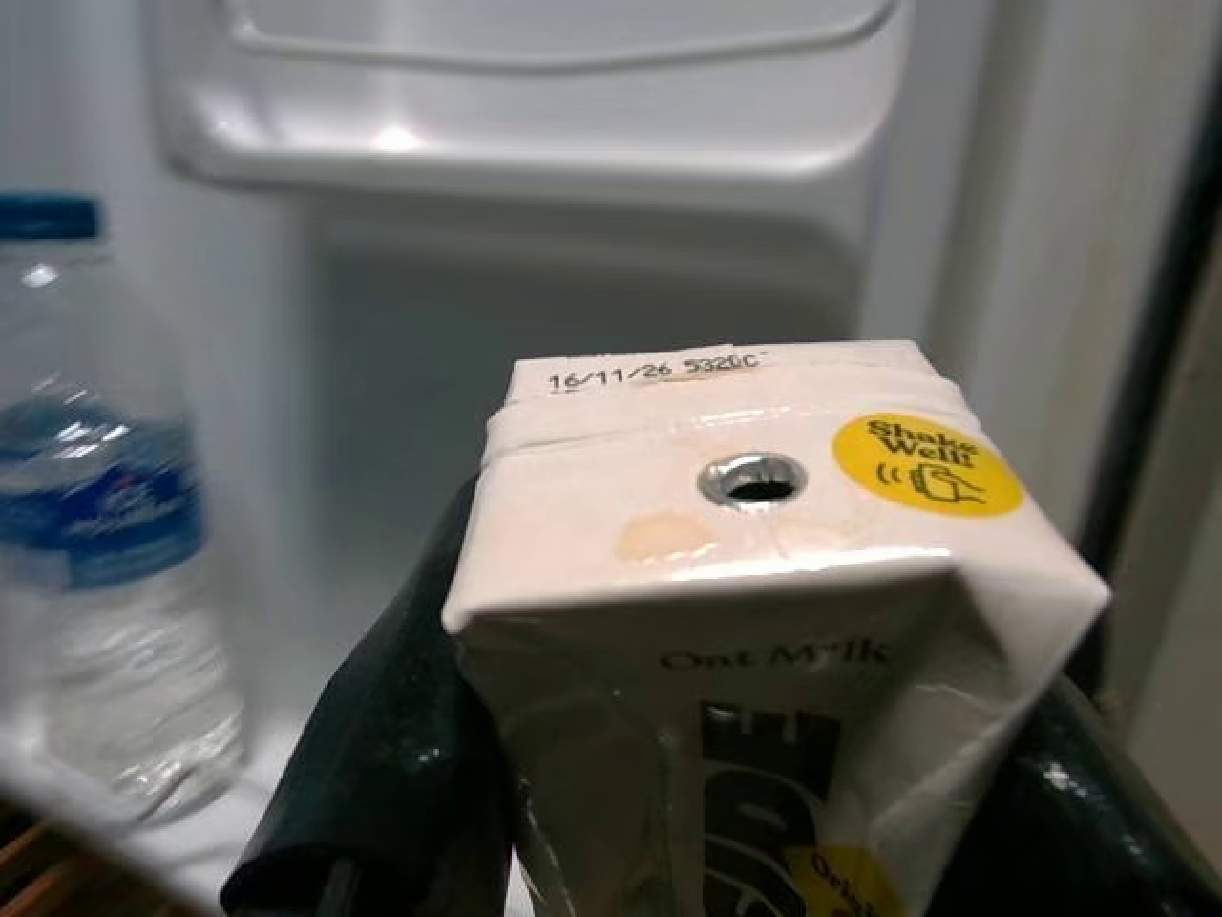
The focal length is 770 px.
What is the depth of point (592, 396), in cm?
7.5
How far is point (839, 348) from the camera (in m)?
0.077
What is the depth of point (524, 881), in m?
0.074
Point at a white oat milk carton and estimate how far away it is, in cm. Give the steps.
Position in the image: (774, 505)
Endpoints: (449, 629), (1085, 629)
Span in pixels = 1085 - 449 = 636 px
Physical span: about 4.5 cm
Depth = focal length * physical span / span in pixels = 770 * 4.5 / 636 = 5.4 cm
